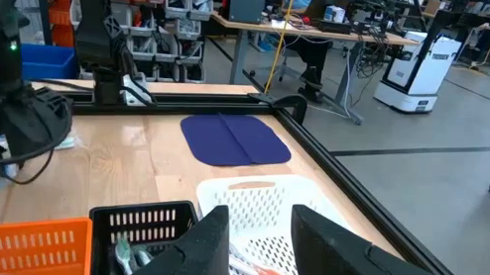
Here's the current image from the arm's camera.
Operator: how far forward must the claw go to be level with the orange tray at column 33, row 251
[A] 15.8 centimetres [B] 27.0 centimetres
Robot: A
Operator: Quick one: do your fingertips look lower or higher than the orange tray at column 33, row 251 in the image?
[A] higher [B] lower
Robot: A
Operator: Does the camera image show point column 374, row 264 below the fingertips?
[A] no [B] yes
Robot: B
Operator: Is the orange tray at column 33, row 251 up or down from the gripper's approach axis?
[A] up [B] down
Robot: B
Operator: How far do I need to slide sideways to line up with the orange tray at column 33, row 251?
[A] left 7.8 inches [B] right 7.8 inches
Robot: A
